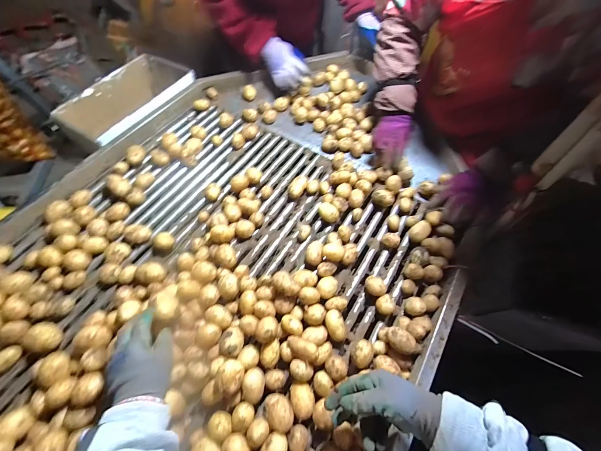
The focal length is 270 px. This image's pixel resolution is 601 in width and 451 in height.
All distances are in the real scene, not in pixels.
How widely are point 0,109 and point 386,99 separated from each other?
194.7cm

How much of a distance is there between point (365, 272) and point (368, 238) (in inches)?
3.57

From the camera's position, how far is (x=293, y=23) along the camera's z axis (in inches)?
38.00

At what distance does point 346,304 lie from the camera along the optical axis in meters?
0.60

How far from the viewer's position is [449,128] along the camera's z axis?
807 millimetres

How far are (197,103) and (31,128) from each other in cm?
139.3

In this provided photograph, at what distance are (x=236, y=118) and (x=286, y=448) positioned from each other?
0.90m

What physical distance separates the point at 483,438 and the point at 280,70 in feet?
3.24

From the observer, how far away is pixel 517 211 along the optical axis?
583 mm

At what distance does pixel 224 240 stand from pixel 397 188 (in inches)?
18.54

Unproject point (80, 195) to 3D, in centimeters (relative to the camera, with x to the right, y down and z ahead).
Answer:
(-57.7, -7.9, 71.3)

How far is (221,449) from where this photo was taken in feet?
1.52

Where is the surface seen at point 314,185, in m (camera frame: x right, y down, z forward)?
(0.038, -0.111, 0.754)

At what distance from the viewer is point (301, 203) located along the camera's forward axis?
2.472ft

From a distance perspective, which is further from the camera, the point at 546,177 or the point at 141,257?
the point at 141,257

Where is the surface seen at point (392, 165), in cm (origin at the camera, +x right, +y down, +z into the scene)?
(25.7, -16.8, 75.9)

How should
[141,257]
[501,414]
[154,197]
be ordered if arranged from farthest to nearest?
[154,197], [141,257], [501,414]

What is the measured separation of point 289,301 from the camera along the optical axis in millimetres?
575

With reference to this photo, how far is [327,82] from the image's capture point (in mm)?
982

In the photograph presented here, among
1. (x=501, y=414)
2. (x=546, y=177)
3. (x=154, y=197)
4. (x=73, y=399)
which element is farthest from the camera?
(x=154, y=197)

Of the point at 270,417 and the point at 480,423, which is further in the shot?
the point at 270,417

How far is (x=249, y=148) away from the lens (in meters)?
0.86

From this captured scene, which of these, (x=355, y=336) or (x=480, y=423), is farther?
(x=355, y=336)
